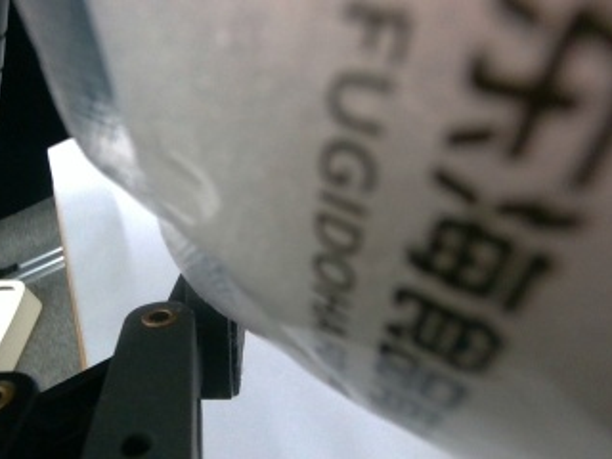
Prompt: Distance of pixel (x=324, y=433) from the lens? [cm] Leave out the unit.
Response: 17.0

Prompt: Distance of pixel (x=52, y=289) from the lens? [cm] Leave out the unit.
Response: 103.4

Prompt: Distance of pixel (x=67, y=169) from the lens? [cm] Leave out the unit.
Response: 30.4

